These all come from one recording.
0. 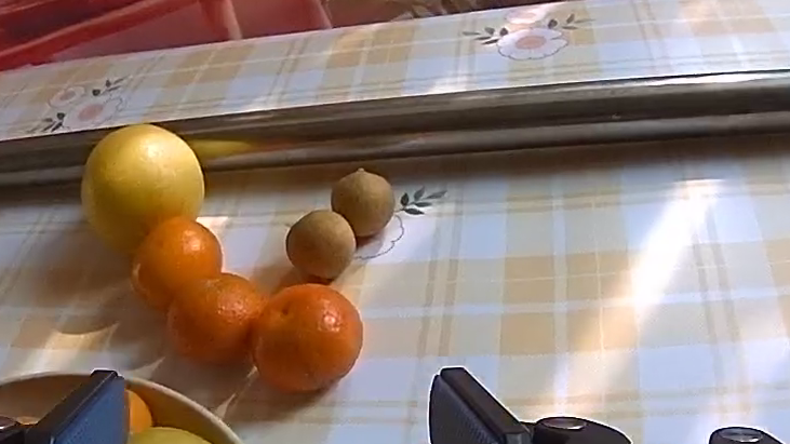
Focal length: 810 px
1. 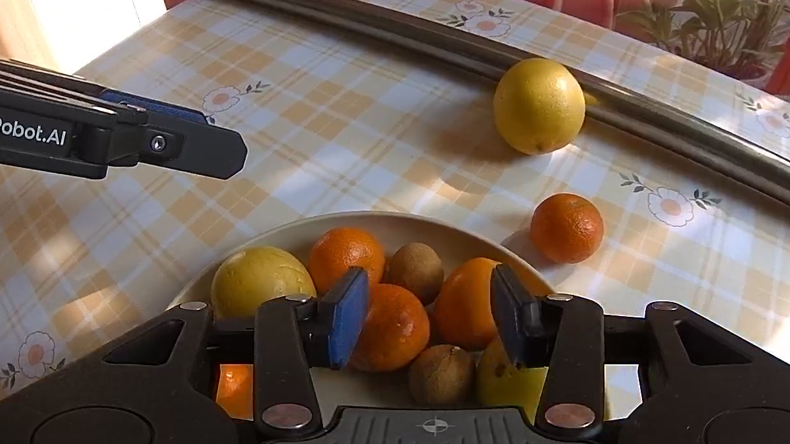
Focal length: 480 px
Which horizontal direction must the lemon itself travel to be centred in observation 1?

Left

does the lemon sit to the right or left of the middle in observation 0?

Left

